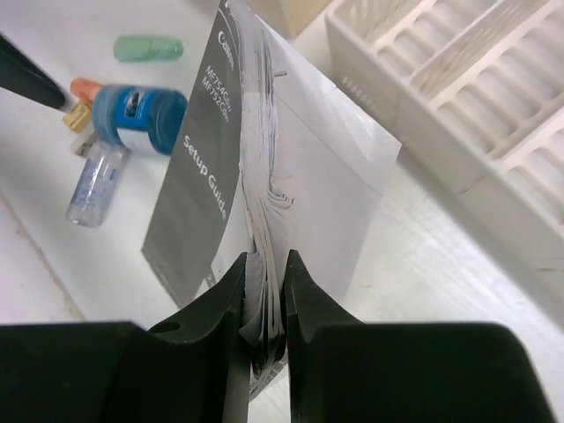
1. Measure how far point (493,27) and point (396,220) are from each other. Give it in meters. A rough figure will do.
0.17 m
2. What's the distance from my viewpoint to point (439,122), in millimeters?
232 mm
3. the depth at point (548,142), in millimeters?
283 mm
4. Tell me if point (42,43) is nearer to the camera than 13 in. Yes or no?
no
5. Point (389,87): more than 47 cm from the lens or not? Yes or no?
no
